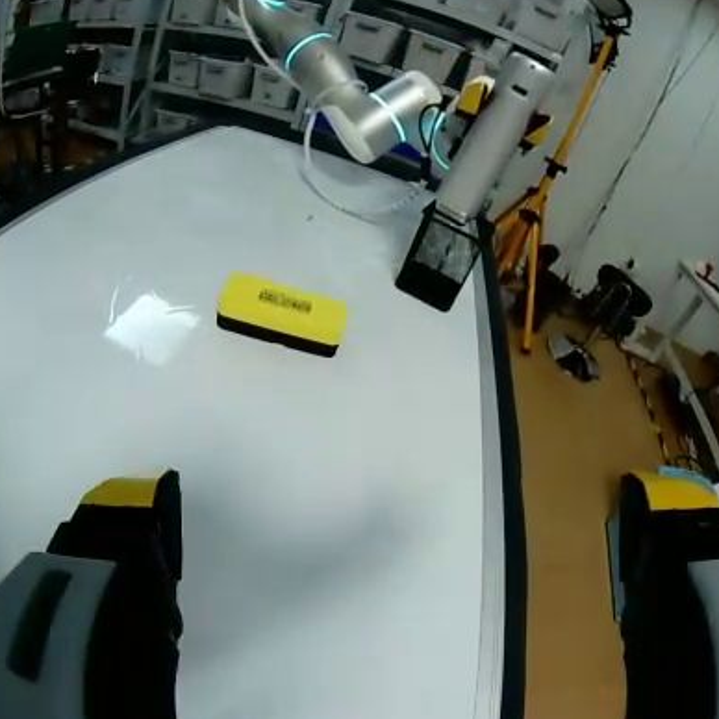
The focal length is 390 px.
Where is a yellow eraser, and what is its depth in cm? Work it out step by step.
Position in the image: (256, 308)
Edge pixels: (274, 341), (289, 287)
Apparent span = √((289 − 274)² + (341 − 287)²) = 56 px
Actual span ≈ 4.8 cm
Distance from the camera = focal length × actual span / apparent span = 390 × 4.8 / 56 = 33.4 cm
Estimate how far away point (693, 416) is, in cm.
193.5
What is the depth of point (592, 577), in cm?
98.0
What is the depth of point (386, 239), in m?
0.547
